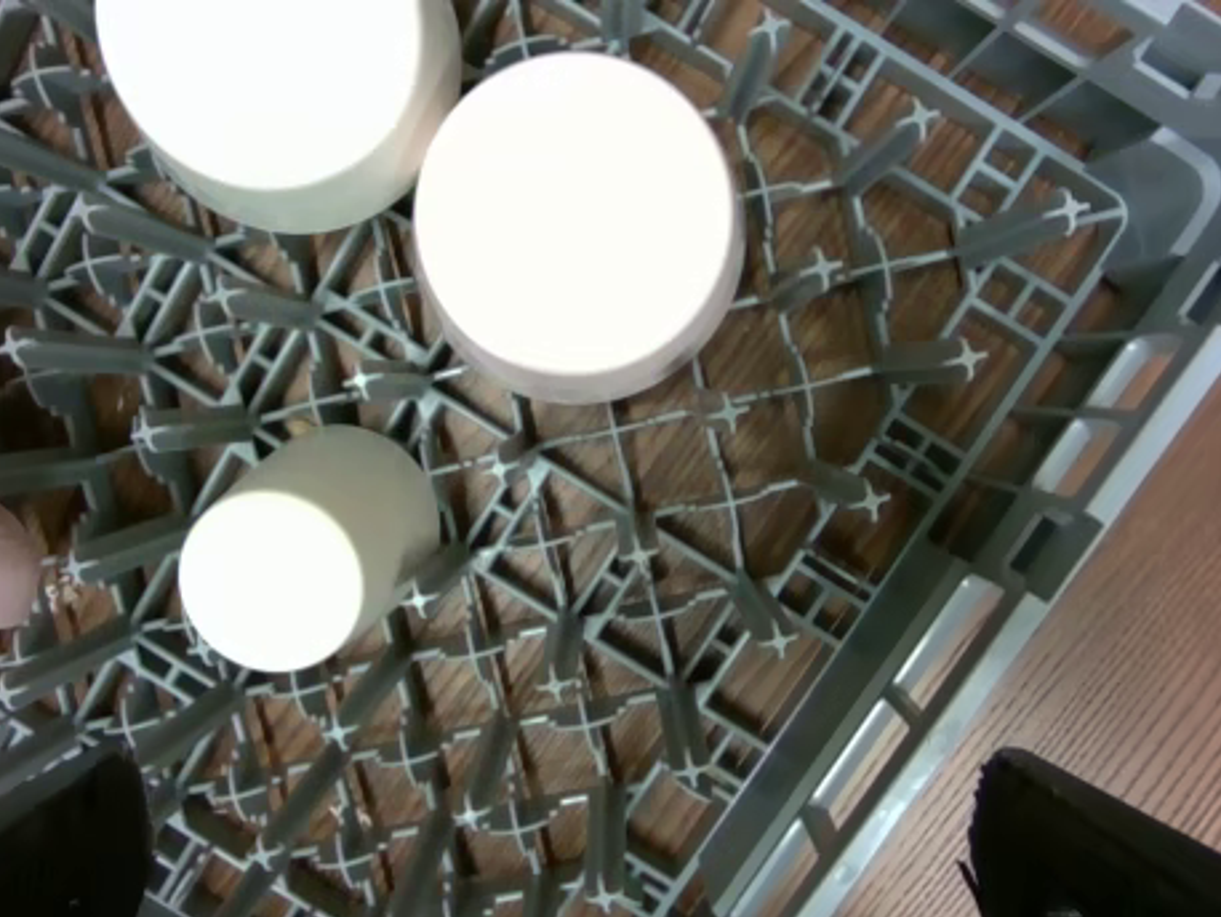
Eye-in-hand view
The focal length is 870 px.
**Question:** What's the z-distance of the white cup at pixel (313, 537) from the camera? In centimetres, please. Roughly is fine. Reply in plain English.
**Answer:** Relative to the camera, the white cup at pixel (313, 537) sits at a depth of 26 cm.

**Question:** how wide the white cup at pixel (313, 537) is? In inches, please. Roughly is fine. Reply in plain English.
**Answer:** The breadth of the white cup at pixel (313, 537) is about 2 in.

